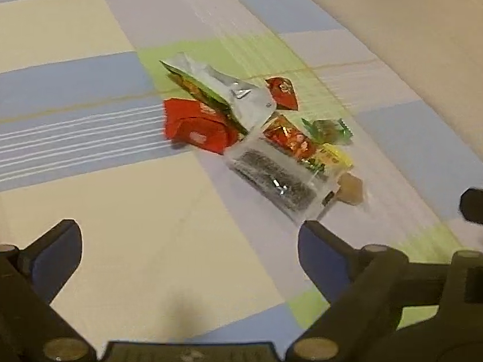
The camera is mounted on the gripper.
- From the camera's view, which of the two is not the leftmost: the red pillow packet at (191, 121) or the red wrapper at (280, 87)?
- the red wrapper
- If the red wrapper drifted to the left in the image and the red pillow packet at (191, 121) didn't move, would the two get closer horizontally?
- yes
